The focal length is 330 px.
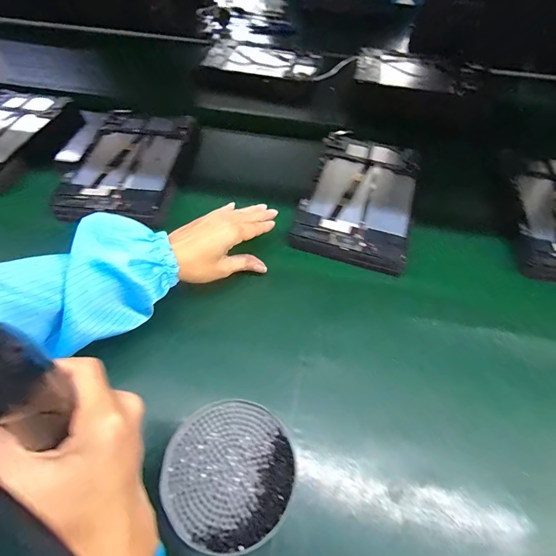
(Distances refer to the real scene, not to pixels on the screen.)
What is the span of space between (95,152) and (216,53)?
14.76 inches

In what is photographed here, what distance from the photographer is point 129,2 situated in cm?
83.2

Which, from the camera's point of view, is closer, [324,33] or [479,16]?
[479,16]

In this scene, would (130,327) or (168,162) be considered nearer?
(130,327)

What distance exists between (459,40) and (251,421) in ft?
3.044

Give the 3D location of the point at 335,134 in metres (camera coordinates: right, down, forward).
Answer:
(0.095, -0.236, 0.544)

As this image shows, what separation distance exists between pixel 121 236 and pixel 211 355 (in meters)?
0.169

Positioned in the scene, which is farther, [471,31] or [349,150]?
[471,31]

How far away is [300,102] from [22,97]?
517 mm

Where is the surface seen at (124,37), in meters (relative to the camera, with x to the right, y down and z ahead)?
(-0.376, -0.592, 0.814)

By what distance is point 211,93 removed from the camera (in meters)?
0.687

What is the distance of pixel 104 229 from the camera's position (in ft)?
1.019

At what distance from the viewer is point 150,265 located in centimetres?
32.0

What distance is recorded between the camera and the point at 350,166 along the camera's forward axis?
50.8 cm

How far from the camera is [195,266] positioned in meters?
0.345

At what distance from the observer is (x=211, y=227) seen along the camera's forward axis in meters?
0.350

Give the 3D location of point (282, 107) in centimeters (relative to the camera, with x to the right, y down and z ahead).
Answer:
(0.9, -35.5, 68.9)

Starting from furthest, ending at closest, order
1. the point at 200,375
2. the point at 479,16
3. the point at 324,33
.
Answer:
the point at 324,33, the point at 479,16, the point at 200,375

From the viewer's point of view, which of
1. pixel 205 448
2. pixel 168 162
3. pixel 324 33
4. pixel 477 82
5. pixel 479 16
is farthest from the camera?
pixel 324 33

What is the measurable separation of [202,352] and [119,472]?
0.198 m

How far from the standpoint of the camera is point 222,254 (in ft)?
1.176

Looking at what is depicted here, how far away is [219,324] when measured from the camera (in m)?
0.405

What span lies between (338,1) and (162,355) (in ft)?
3.765
